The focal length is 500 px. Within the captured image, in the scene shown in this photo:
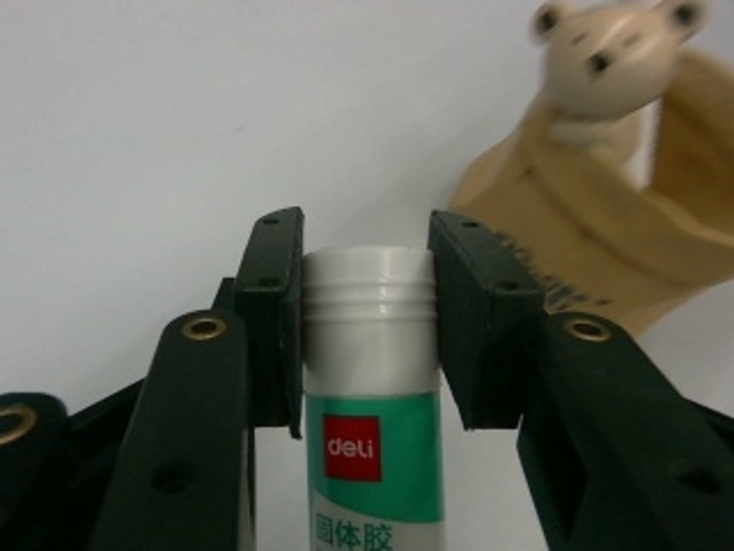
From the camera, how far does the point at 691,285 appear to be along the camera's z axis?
14.0cm

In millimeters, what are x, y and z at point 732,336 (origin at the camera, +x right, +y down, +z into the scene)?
(144, 24, 207)

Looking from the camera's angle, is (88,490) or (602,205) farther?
(602,205)

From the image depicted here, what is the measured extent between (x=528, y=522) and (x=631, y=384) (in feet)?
0.372

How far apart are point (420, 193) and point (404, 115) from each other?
0.045m

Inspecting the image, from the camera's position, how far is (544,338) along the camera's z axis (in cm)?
7.4

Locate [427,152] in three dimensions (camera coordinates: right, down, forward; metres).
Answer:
(0.027, -0.055, 0.224)

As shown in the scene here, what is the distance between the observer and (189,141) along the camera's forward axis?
0.665 feet

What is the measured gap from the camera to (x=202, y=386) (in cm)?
6.1

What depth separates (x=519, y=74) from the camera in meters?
0.261

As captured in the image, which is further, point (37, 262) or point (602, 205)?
point (37, 262)

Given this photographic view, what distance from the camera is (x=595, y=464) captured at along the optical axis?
57mm

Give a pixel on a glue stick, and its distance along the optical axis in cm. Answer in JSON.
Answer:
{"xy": [372, 379], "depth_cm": 8.7}

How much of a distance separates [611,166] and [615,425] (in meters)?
0.090

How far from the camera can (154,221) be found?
0.182 metres

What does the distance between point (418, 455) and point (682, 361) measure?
0.508 ft

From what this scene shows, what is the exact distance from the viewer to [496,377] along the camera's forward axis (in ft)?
0.258

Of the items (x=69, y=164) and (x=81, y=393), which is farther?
(x=69, y=164)
